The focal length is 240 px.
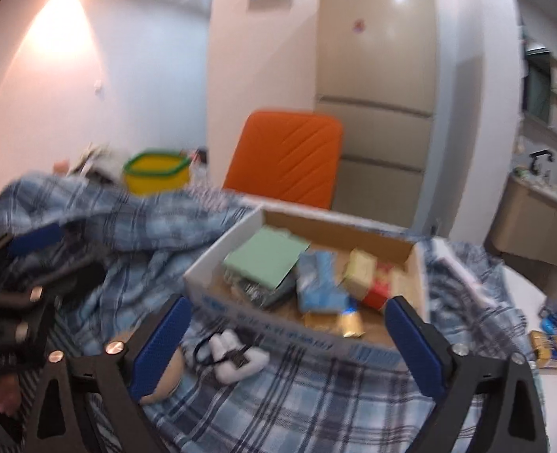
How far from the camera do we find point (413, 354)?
71mm

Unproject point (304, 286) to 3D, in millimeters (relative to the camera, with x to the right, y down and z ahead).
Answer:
(26, 60, 239)

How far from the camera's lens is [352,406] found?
15.4 centimetres

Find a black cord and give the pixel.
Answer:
[235,359]

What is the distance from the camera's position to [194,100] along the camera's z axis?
295.5 centimetres

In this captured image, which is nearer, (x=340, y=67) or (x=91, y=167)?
(x=91, y=167)

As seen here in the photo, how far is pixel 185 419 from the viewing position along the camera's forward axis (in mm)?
135

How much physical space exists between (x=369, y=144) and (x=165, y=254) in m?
0.92

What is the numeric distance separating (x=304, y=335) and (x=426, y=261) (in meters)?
0.24

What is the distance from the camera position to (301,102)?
1.43 meters

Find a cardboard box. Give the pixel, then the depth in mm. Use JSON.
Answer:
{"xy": [286, 331], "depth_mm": 201}

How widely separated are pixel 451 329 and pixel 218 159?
6.202 feet

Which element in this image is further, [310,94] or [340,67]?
[310,94]

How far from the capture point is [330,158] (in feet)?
1.89

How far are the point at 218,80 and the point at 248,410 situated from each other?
1.89m

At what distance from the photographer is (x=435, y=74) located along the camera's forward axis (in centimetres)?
68.9

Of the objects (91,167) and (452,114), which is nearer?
(91,167)

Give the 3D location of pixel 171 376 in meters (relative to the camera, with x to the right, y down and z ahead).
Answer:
(-0.089, 0.123, 0.158)

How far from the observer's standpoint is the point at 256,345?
0.693 ft
